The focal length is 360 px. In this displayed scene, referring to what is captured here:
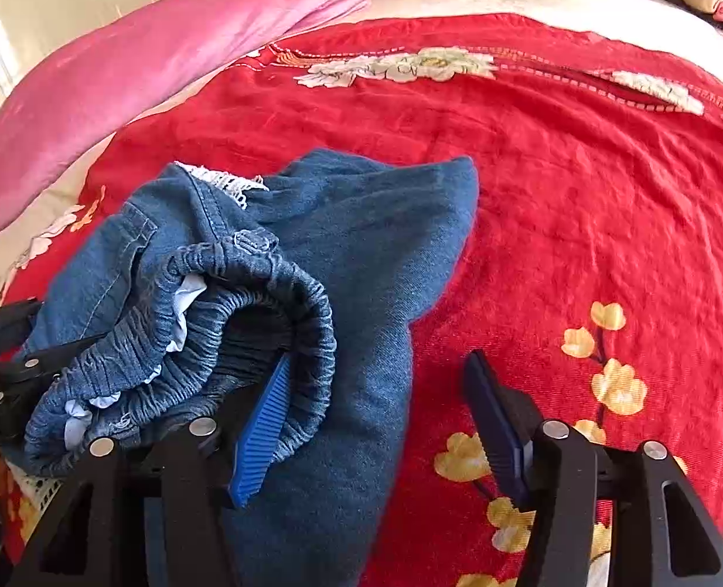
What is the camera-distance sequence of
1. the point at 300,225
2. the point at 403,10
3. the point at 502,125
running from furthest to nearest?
the point at 403,10 > the point at 502,125 > the point at 300,225

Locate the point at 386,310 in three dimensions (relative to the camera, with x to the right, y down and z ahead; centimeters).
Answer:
(0.8, 0.5, 11.0)

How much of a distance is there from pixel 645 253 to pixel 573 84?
18.5 centimetres

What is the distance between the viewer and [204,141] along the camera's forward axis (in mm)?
251

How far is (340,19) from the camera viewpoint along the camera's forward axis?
63.8cm

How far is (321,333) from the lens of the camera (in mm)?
103

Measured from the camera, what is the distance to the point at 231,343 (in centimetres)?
11.2

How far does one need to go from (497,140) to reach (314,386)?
0.571 ft

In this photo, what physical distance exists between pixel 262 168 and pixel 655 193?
0.242 m

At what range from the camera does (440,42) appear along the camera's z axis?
341mm

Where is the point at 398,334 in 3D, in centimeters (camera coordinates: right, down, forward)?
(1.1, 1.2, 10.6)

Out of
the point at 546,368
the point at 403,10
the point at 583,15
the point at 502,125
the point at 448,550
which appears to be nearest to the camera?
the point at 448,550

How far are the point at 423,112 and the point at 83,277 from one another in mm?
227

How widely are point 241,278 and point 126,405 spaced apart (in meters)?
0.065

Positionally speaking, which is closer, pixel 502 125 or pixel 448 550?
pixel 448 550

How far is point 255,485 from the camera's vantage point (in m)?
0.076

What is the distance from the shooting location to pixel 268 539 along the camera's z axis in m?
0.086

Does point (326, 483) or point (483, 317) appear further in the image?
point (483, 317)

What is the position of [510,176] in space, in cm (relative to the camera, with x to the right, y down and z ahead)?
(7.8, -6.0, 17.0)

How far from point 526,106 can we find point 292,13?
2.086 ft

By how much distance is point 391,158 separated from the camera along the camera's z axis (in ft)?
0.651

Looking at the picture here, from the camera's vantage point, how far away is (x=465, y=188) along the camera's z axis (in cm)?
13.8

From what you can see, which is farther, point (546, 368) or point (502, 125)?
point (502, 125)
